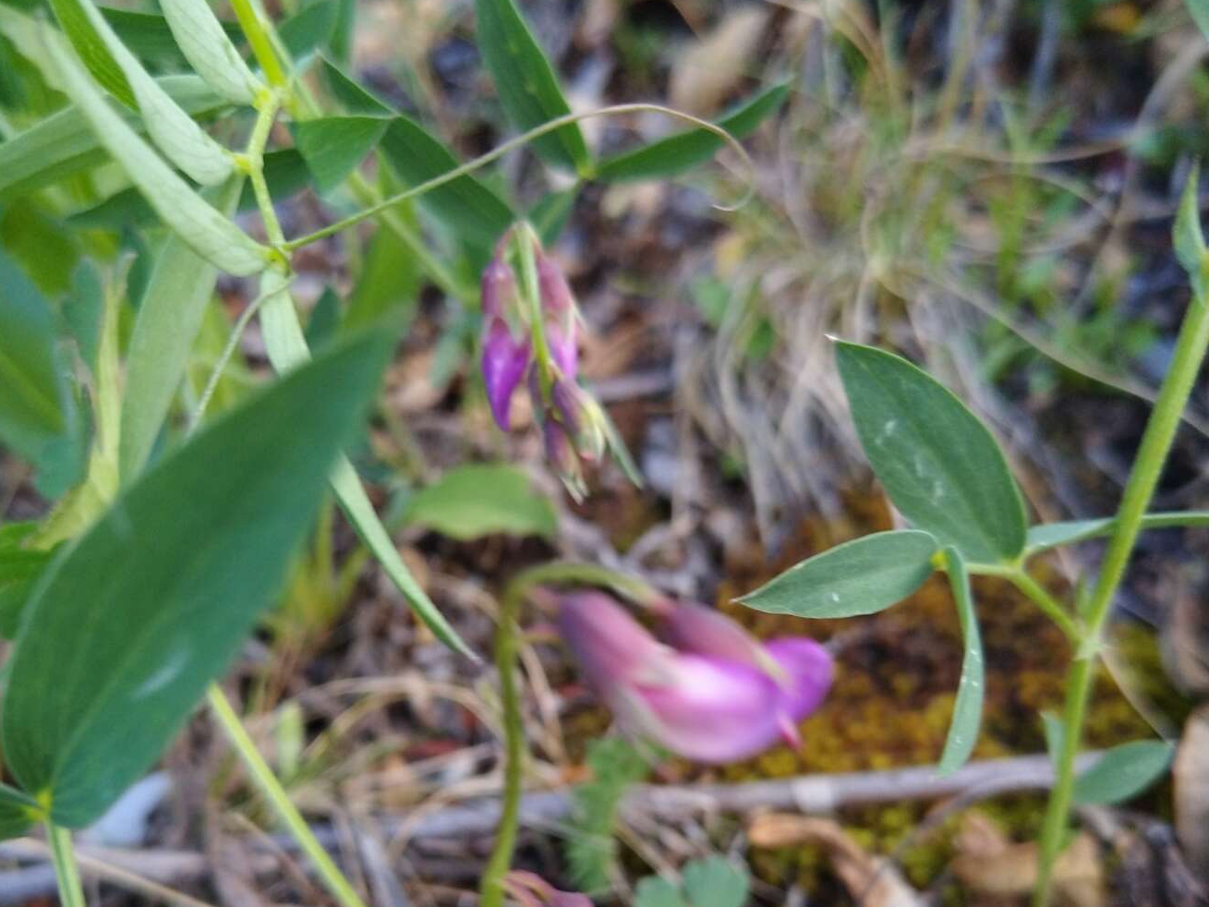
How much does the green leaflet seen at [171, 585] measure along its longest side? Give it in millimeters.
Maybe 39 millimeters.
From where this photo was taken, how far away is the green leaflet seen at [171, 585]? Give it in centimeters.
12.9 centimeters from the camera.
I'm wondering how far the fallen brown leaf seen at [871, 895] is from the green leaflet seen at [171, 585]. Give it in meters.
My estimate is 0.150 meters.
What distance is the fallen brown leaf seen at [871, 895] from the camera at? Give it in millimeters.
Estimated at 257 millimeters.
